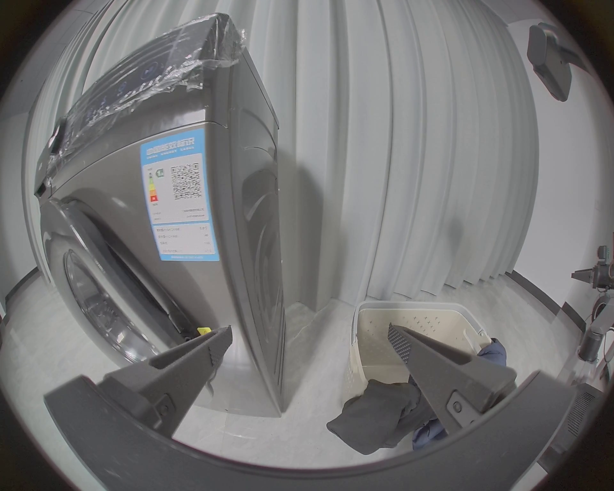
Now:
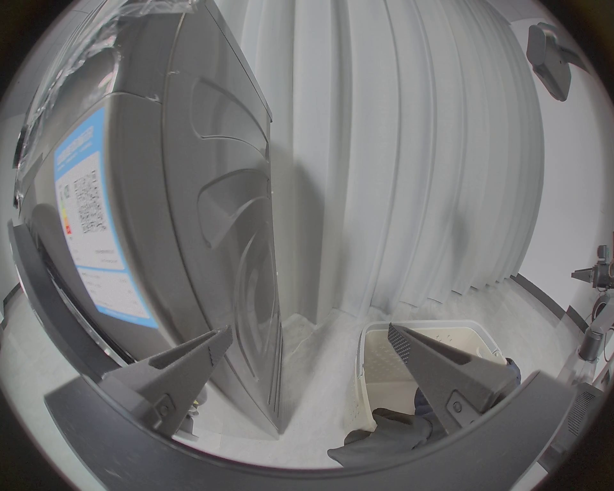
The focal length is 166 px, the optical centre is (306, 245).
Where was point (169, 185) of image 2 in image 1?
[233, 177]
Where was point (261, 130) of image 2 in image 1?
[271, 136]
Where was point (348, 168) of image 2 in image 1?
[345, 168]
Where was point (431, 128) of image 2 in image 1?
[421, 132]
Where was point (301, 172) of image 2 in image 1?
[303, 172]
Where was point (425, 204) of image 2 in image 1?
[415, 201]
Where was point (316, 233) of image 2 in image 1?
[316, 227]
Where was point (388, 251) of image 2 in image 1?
[382, 245]
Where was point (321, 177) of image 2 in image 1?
[321, 176]
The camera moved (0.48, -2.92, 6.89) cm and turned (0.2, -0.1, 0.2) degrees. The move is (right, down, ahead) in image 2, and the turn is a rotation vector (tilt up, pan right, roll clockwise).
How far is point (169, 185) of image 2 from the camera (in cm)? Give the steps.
Same point in image 1: (233, 177)
Lens distortion: too large to triangulate
Estimated depth ≈ 6.8 cm
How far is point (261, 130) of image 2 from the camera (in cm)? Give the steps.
Same point in image 1: (271, 136)
Lens distortion: too large to triangulate
Estimated depth ≈ 26.2 cm
